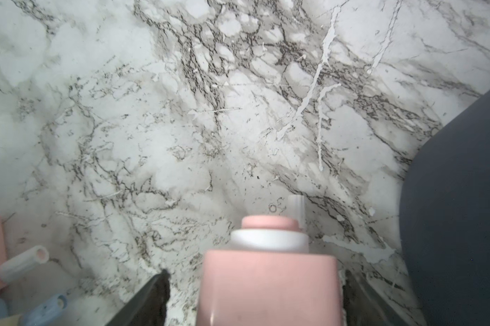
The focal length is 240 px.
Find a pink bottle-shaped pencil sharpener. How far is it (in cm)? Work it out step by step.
Position in the image: (269, 308)
Opposite edges: (199, 293), (340, 293)
Size in the image = 340 - 199 = 141 px
True size ≈ 4.9 cm
Distance = focal length · true size / size in the image = 240 · 4.9 / 141 = 8.3 cm
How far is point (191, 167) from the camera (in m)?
0.177
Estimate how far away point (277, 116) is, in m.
0.193
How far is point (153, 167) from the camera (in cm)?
17.8
